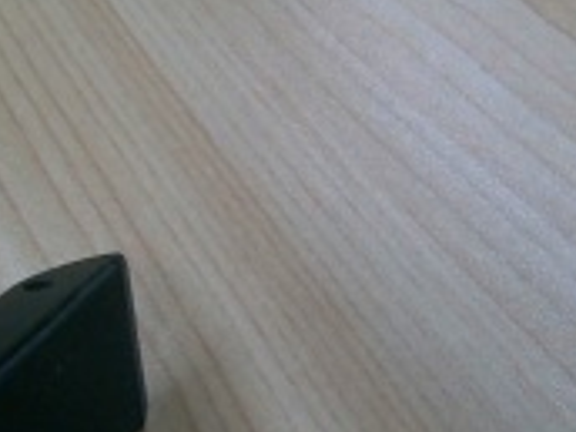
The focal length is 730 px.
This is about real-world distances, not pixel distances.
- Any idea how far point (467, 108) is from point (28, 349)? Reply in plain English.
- The direct distance between point (467, 108) and point (28, 349) works out to 7.4 cm.
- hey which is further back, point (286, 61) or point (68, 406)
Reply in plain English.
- Of point (286, 61) and point (68, 406), the one with the larger depth is point (286, 61).
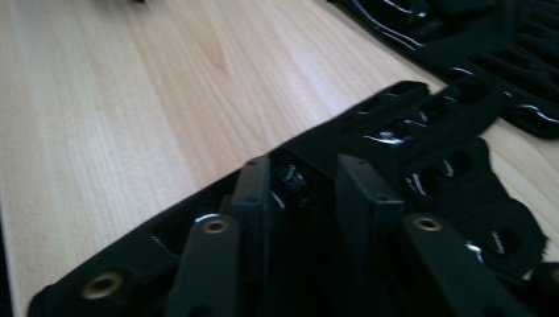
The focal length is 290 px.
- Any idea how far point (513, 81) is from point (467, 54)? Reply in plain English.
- The direct distance between point (513, 81) and point (467, 54) works out to 2.6 cm.
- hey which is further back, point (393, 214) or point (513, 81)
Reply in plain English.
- Of point (393, 214) and point (513, 81), the one with the larger depth is point (513, 81).
